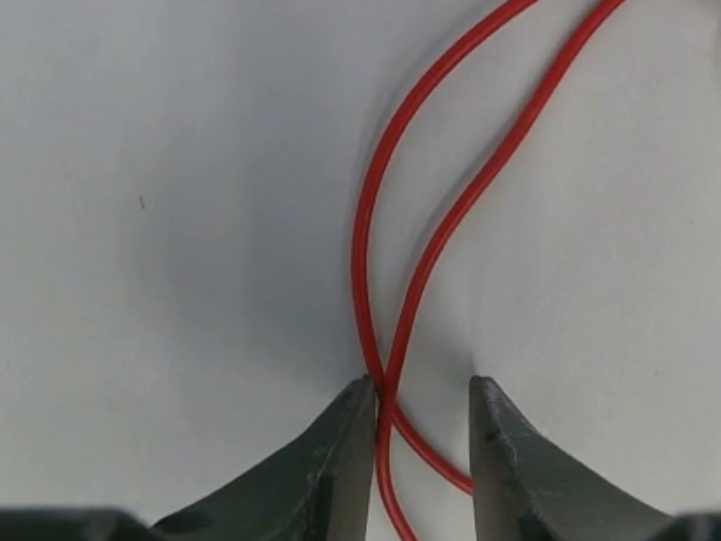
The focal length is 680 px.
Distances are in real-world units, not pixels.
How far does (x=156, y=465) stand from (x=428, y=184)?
0.087 m

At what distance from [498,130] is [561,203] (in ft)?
0.067

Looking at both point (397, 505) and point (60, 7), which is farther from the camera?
point (397, 505)

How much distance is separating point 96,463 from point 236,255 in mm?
58

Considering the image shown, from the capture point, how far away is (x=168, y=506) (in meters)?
0.157

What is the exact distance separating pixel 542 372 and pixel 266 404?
0.203 feet

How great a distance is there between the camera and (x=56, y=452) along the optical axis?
15.4cm

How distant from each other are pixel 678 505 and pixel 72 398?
14.3 centimetres

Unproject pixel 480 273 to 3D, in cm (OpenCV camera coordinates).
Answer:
(2.6, 0.1, 14.5)

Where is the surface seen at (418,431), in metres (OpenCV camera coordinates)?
(0.013, 0.037, 0.153)

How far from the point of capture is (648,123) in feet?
0.453

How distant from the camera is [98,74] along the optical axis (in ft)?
0.449

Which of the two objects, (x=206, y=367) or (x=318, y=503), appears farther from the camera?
(x=206, y=367)

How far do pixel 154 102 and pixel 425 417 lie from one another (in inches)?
3.40

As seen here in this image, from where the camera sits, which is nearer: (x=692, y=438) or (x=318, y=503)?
(x=318, y=503)

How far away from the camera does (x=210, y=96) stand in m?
0.137

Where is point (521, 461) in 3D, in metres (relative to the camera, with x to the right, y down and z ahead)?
(0.023, 0.027, 0.094)

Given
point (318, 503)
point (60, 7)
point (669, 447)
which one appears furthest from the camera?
point (669, 447)

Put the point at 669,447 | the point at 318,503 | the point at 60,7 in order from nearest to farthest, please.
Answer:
the point at 318,503 < the point at 60,7 < the point at 669,447

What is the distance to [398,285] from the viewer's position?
0.146 meters

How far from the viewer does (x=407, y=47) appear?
0.135m

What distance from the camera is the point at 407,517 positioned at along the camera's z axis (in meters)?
0.158

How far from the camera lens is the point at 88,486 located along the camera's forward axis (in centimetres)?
15.6
